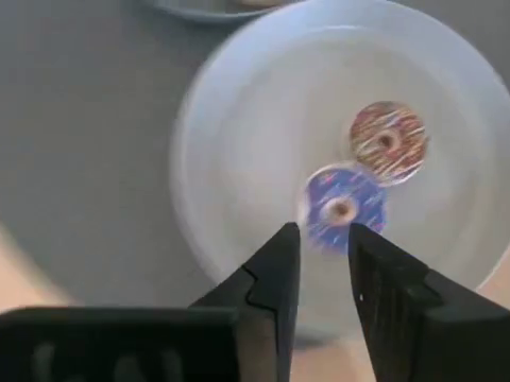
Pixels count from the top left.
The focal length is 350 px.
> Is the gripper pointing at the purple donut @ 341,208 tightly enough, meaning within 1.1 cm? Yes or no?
no
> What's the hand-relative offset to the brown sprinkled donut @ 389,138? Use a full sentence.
Measured from the fingertips in the gripper frame, the brown sprinkled donut @ 389,138 lies 4.7 cm to the right, 1.4 cm up and 9.9 cm forward.
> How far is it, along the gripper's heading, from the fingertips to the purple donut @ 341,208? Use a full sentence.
The along-axis distance from the fingertips to the purple donut @ 341,208 works out to 7.5 cm.
